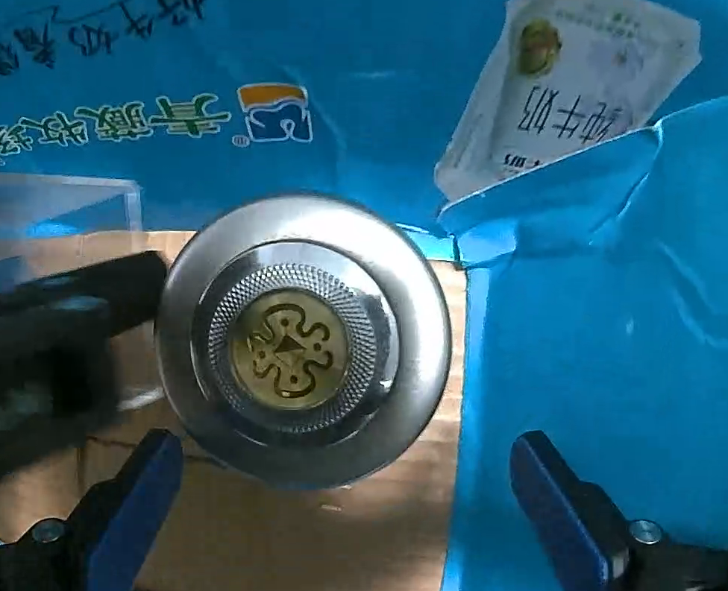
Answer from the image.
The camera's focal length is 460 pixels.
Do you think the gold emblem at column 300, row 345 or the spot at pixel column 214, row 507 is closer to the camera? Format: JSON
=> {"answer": "gold emblem at column 300, row 345"}
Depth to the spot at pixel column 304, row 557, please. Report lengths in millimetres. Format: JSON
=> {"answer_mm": 154}
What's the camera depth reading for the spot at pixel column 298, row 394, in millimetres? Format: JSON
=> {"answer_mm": 95}
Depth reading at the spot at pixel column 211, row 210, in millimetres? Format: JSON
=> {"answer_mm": 143}
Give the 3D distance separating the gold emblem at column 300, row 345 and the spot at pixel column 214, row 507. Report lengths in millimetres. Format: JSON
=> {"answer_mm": 102}
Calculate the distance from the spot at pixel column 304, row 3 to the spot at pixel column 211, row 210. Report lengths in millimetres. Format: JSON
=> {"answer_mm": 86}
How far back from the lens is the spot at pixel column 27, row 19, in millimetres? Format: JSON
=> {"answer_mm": 63}
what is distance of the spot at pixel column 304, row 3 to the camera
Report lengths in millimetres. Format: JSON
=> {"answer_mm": 69}
